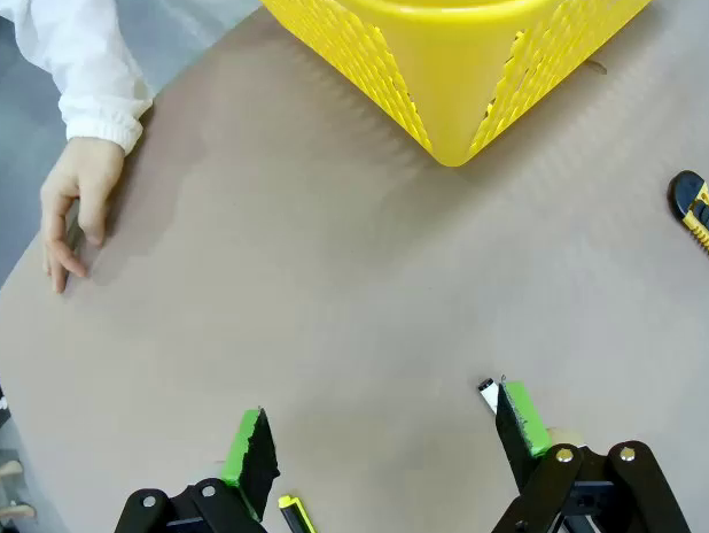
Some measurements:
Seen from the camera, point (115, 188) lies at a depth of 30.8 centimetres.
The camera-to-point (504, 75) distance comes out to 14.6 centimetres.
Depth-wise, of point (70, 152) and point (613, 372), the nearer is point (613, 372).
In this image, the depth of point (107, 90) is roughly 27.5 centimetres.
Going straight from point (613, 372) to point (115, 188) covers 39.6 centimetres.
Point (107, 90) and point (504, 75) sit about 29.8 centimetres from each other.
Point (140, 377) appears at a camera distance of 27.7 centimetres.
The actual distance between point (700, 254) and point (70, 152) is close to 48.1 centimetres.
